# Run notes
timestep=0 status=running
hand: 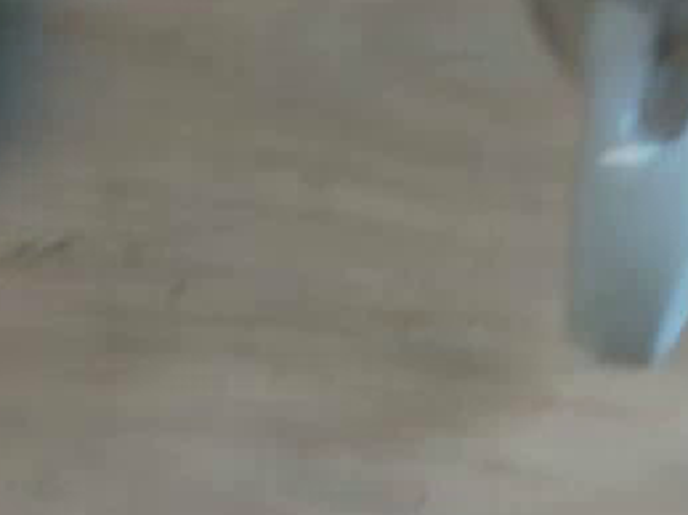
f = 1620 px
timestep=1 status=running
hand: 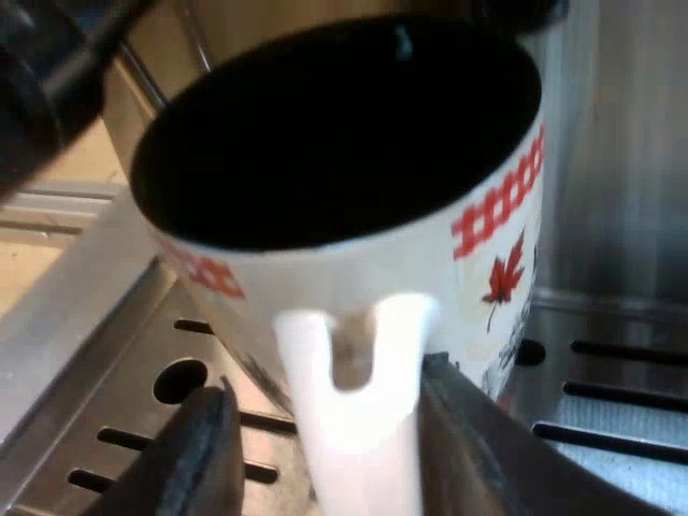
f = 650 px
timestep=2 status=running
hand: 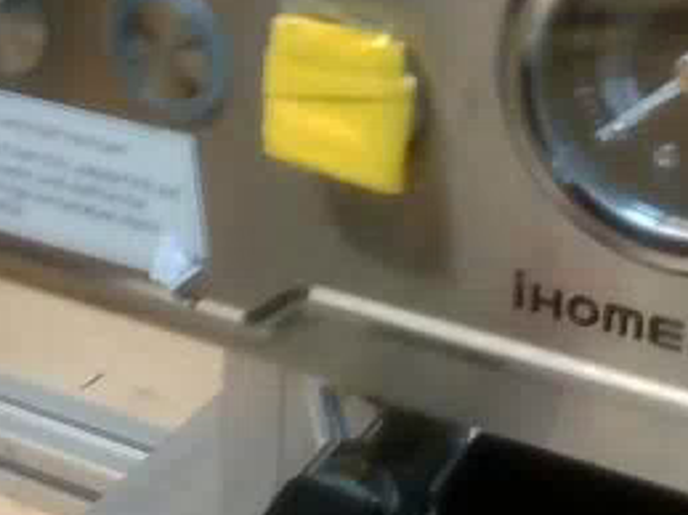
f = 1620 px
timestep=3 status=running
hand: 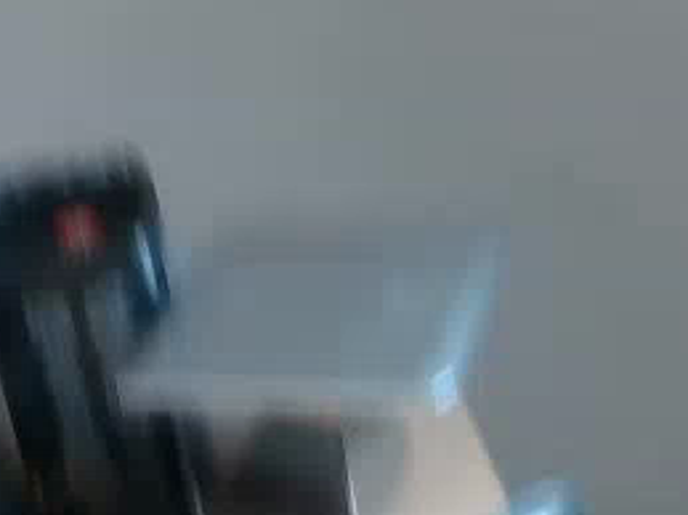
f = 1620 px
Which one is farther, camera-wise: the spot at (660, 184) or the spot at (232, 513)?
The spot at (660, 184).
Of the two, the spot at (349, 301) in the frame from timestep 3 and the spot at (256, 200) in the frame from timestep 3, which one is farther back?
The spot at (256, 200) in the frame from timestep 3.
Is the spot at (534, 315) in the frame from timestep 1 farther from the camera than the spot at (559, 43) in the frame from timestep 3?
No.
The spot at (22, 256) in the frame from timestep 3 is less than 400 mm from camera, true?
No.
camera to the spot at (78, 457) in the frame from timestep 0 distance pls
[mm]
301 mm.
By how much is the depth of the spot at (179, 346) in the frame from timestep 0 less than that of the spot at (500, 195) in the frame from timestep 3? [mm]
827 mm.
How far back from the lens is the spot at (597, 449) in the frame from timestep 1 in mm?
187 mm.
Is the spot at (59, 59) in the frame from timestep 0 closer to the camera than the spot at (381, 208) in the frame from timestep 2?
No.
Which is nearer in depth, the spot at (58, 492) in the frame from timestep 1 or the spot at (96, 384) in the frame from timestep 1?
The spot at (58, 492) in the frame from timestep 1.
